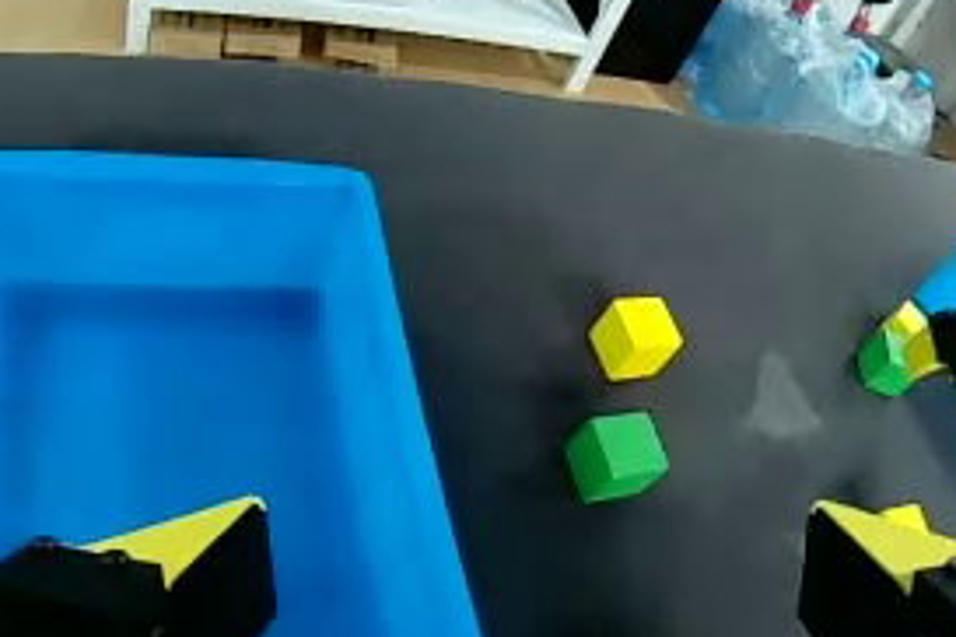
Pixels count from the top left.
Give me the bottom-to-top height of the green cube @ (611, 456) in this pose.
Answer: Approximately 0.030 m
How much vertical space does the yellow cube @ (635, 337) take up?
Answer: Approximately 0.029 m
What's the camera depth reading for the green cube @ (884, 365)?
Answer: Approximately 0.438 m
